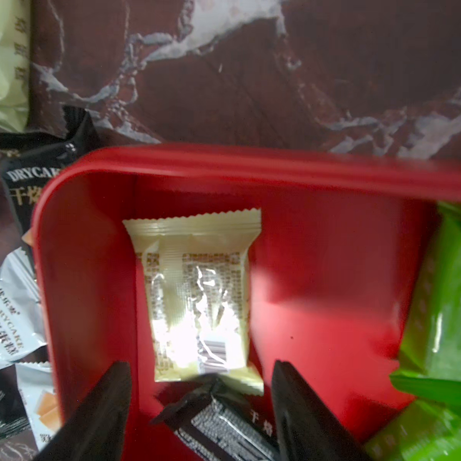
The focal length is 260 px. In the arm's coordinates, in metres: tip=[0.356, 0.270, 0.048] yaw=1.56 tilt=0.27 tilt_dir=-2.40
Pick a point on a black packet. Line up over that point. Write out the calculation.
Black packet: at (219, 423)
Where the gripper would land: (209, 337)
Offset right in the image ≈ 0.006 m
Offset up in the image ≈ -0.047 m
Image right, in the arm's axes = (cos(yaw), sin(yaw)) = (cos(1.56), sin(1.56)) = (0.011, 1.000)
Image up, in the arm's axes = (-sin(yaw), cos(yaw)) = (-1.000, 0.011)
Move = offset right * image right + offset up * image up = 0.006 * (0.011, 1.000) + (-0.047) * (-1.000, 0.011) = (0.047, 0.005) m
Goal = tip + move = (0.356, 0.270) + (0.047, 0.005) = (0.403, 0.275) m
Length of the move = sqrt(0.047^2 + 0.005^2) = 0.047 m
Lined up before moving (within 0.02 m)? 0.047 >= 0.02, so no
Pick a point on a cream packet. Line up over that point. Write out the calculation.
Cream packet: at (195, 295)
Where the gripper would land: (209, 337)
Offset right in the image ≈ -0.006 m
Offset up in the image ≈ 0.020 m
Image right, in the arm's axes = (cos(yaw), sin(yaw)) = (cos(1.56), sin(1.56)) = (0.011, 1.000)
Image up, in the arm's axes = (-sin(yaw), cos(yaw)) = (-1.000, 0.011)
Move = offset right * image right + offset up * image up = -0.006 * (0.011, 1.000) + 0.020 * (-1.000, 0.011) = (-0.020, -0.006) m
Goal = tip + move = (0.356, 0.270) + (-0.020, -0.006) = (0.336, 0.264) m
Length of the move = sqrt((-0.020)^2 + (-0.006)^2) = 0.021 m
Lined up before moving (within 0.02 m)? 0.021 >= 0.02, so no
